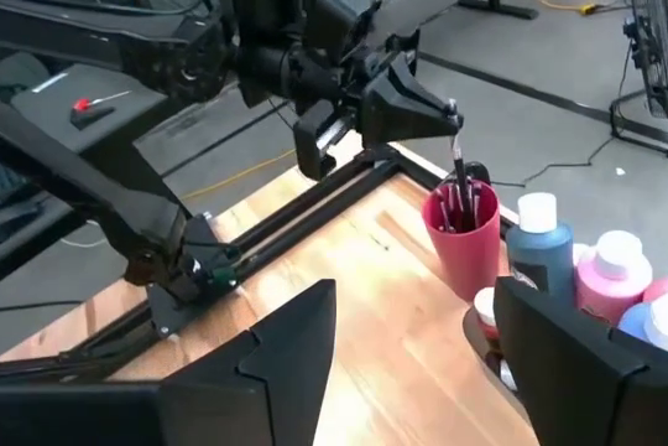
- sideways offset of the pink cup seen at (x=468, y=249) from fingertips (cm; use signs: + is left): -6.9
- measured fingertip distance to the blue bottle seen at (x=539, y=240) (cm): 21.5
- tool tip to the pink cup seen at (x=468, y=249) along axis (cm): 25.8
